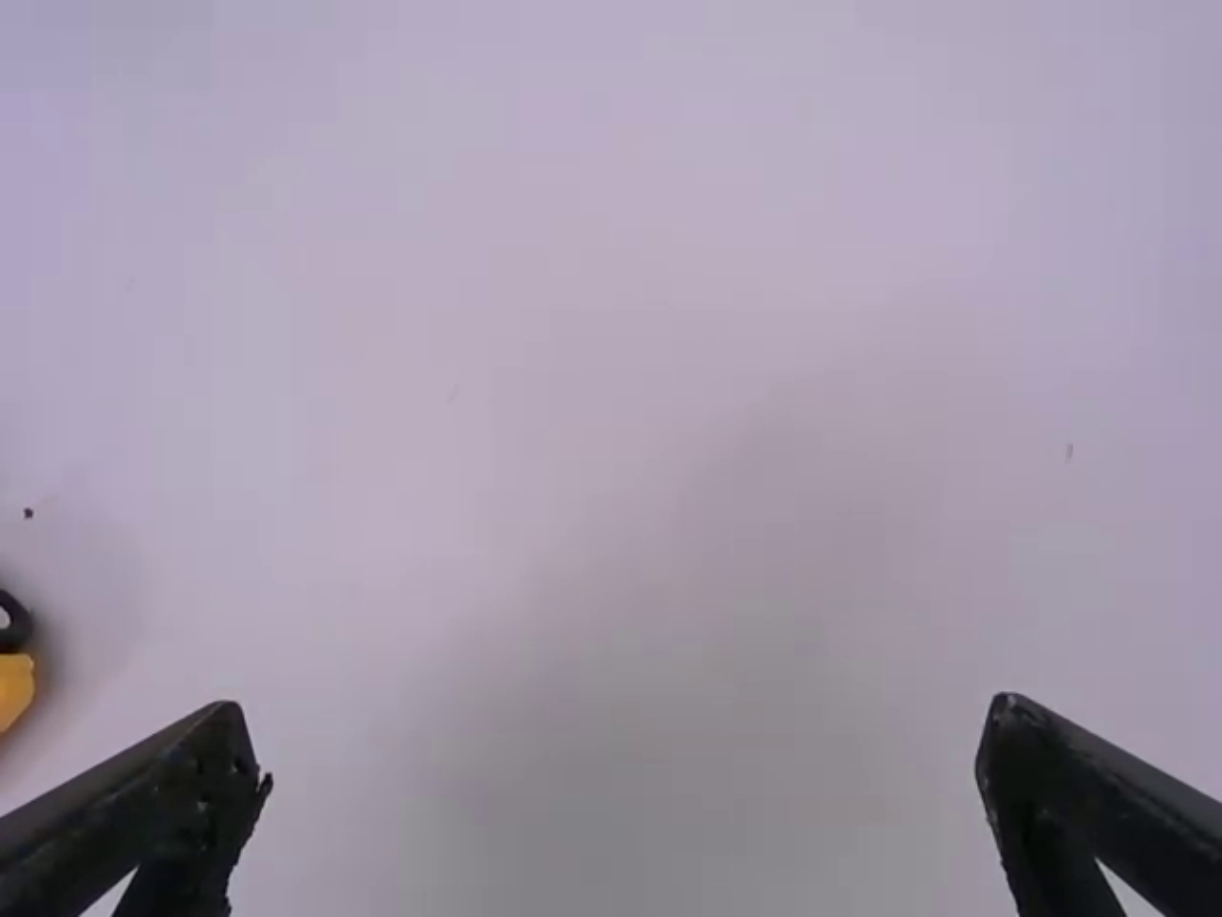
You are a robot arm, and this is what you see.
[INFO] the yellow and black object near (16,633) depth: 17.4 centimetres.
